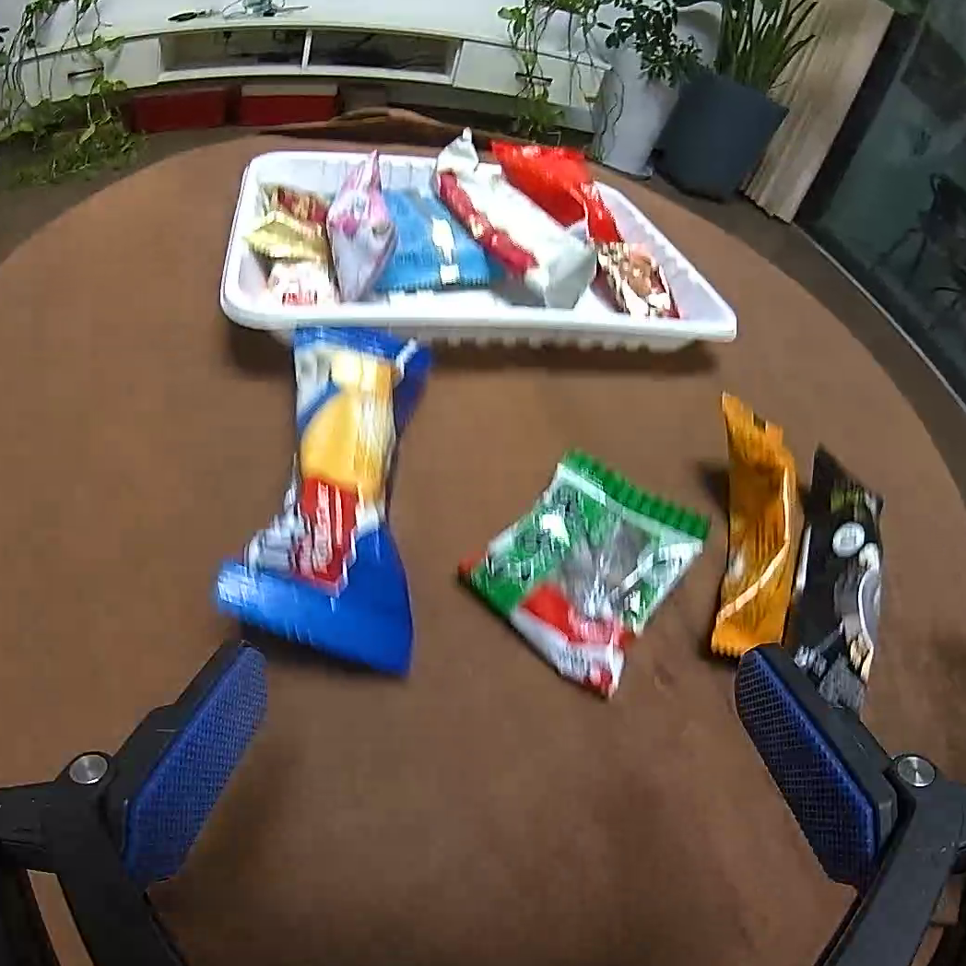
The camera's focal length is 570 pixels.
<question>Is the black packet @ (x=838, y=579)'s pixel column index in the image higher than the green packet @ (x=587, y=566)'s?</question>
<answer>yes</answer>
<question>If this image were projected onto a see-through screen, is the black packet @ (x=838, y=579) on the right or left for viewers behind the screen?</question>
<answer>left</answer>
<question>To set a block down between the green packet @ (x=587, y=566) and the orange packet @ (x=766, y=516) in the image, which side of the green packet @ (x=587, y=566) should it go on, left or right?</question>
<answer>right</answer>
